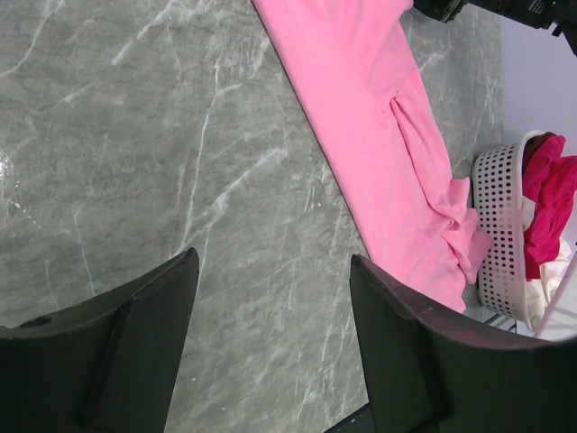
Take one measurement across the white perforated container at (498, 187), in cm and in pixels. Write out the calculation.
Physical size ≈ 29.6 cm
Edges: (496, 313), (508, 146)
Size in pixels = √((508 - 496)² + (313 - 146)²) = 167 px
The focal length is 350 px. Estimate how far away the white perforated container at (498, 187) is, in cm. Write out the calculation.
Depth = focal length × physical size / size in pixels = 350 × 29.6 / 167 = 62.0 cm
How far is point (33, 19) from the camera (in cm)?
21.8
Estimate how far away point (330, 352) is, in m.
0.398
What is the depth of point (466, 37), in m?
0.637
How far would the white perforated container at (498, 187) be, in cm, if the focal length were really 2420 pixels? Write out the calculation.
Depth = focal length × physical size / size in pixels = 2420 × 29.6 / 167 = 428.9 cm
